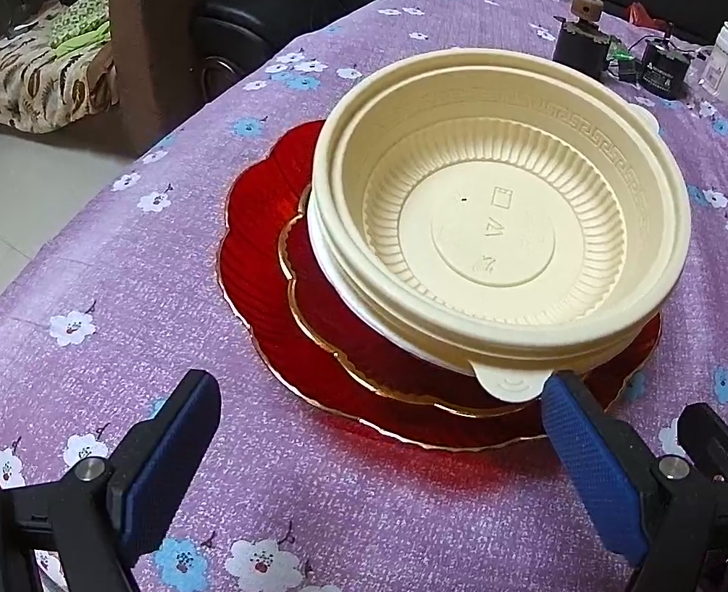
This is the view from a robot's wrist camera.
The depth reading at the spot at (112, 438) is 16.1 cm.
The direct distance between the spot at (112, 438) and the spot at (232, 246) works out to 9.9 cm.
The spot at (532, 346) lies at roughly 11.8 cm from the camera.
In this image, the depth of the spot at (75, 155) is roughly 148.7 cm.
